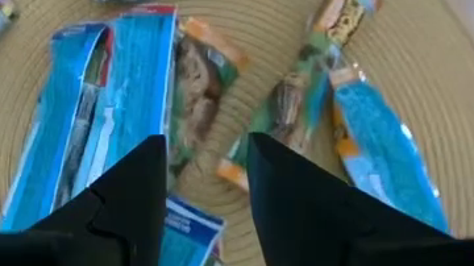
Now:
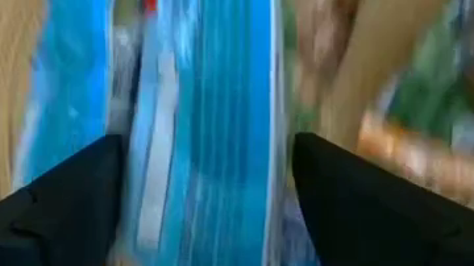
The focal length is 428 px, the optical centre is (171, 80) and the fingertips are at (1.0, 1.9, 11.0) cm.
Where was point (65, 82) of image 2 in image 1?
[53, 114]
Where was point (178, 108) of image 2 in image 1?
[111, 136]
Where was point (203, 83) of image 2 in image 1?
[125, 126]
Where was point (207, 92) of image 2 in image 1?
[127, 130]
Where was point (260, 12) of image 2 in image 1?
[159, 91]
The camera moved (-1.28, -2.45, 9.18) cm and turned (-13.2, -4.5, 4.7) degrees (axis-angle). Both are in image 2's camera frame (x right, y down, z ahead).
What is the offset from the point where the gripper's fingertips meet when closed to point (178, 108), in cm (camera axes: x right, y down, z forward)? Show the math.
Match in image 1: (111, 136)
Lens distortion: small
Without the rotation = (111, 136) rotated by (13.2, 4.5, -4.7) degrees = (146, 40)
Parallax in y = 40 - 108 = -68 px
Pixels from centre = 40 - 80 = -40 px
Depth = (focal length · move down - pixels from centre · move ahead) / parallax = (428 · (-2.45) - (-40) · 9.18) / (-68) = (-1048.6 - (-367.2)) / (-68) = -681.4 / (-68) = 10.0 cm
Right of the camera = (x - centre x) · depth / focal length = (178 - 171) · 10.0 / 428 = 0.2 cm
Down from the camera = (y - centre y) · depth / focal length = (108 - 80) · 10.0 / 428 = 0.7 cm
Offset = (right, down, depth) - fingertips = (0.2, 0.7, 10.0) - (1.0, 1.9, 11.0) = (-0.8, -1.2, -1.0) cm
Between the fingers? maybe
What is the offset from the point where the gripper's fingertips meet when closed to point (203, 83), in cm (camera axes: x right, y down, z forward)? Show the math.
Match in image 1: (125, 126)
Lens distortion: small
Without the rotation = (125, 126) rotated by (13.2, 4.5, -4.7) degrees = (159, 29)
Parallax in y = 29 - 83 = -54 px
Pixels from centre = 29 - 80 = -51 px
Depth = (focal length · move down - pixels from centre · move ahead) / parallax = (428 · (-2.45) - (-51) · 9.18) / (-54) = (-1048.6 - (-468.18)) / (-54) = -580.42 / (-54) = 10.7 cm
Right of the camera = (x - centre x) · depth / focal length = (203 - 171) · 10.7 / 428 = 0.8 cm
Down from the camera = (y - centre y) · depth / focal length = (83 - 80) · 10.7 / 428 = 0.1 cm
Offset = (right, down, depth) - fingertips = (0.8, 0.1, 10.7) - (1.0, 1.9, 11.0) = (-0.2, -1.8, -0.3) cm
Between the fingers? maybe
